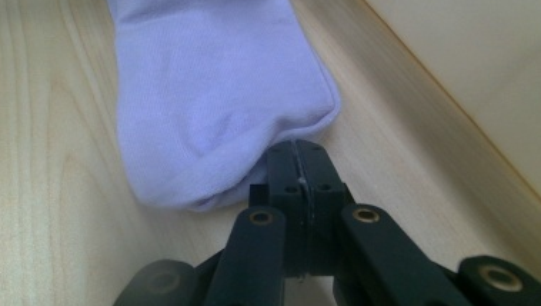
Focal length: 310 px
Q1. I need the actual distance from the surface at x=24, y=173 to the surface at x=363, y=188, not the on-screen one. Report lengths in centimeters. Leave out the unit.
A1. 12.8

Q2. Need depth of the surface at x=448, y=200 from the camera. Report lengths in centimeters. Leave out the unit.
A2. 11.2

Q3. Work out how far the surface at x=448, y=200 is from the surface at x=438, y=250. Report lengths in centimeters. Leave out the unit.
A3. 1.9

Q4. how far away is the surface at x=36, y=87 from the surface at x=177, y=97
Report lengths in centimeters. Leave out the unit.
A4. 7.4

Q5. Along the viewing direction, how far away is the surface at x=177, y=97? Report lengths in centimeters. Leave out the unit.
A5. 11.1

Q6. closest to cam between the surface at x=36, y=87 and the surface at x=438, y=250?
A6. surface at x=438, y=250

